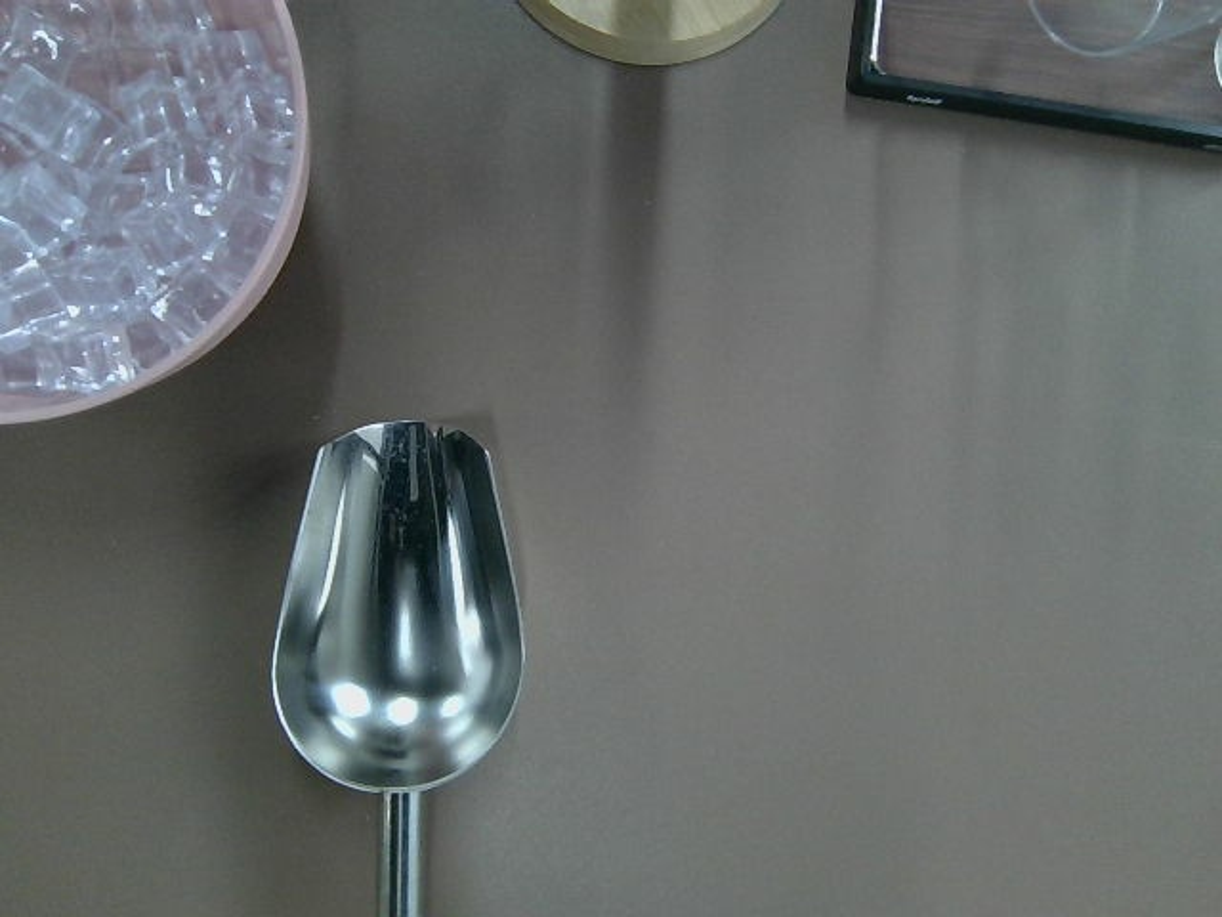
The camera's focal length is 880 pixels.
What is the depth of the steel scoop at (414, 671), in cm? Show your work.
Real span ≈ 9.7 cm
Edge pixels: (273, 651), (521, 686)
Span in the image = √((521 − 273)² + (686 − 651)²) = 250 px
Depth = focal length × real span ÷ span in the image = 880 × 9.7 ÷ 250 = 34.1 cm
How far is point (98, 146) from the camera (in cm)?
32.0
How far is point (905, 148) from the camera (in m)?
0.40
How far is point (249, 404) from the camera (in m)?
0.38
